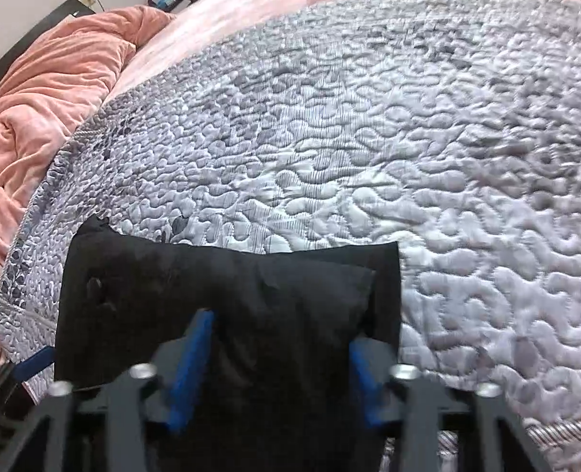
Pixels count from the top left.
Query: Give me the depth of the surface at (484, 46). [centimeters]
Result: Approx. 24.4 centimeters.
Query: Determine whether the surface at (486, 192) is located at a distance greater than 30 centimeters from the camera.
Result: No.
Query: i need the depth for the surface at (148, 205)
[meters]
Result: Approx. 0.343 meters.
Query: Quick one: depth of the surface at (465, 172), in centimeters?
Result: Approx. 19.8 centimeters.
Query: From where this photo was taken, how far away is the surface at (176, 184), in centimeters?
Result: Approx. 33.5 centimeters.
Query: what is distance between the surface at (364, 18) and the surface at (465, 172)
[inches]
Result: Approx. 12.8 inches.
